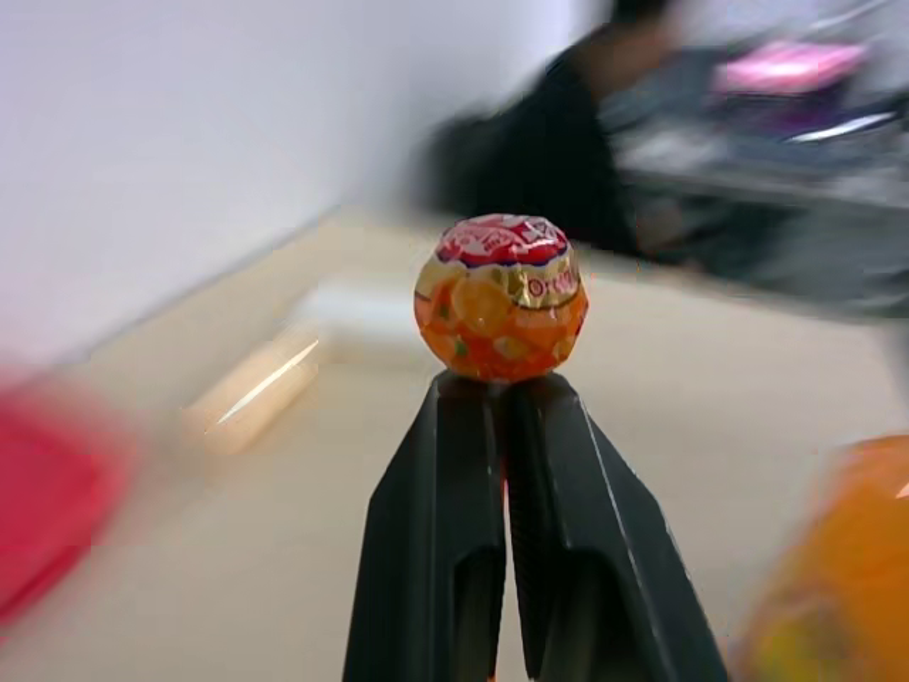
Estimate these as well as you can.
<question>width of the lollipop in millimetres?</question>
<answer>Just about 26mm.</answer>
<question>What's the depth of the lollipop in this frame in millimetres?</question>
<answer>80mm from the camera.</answer>
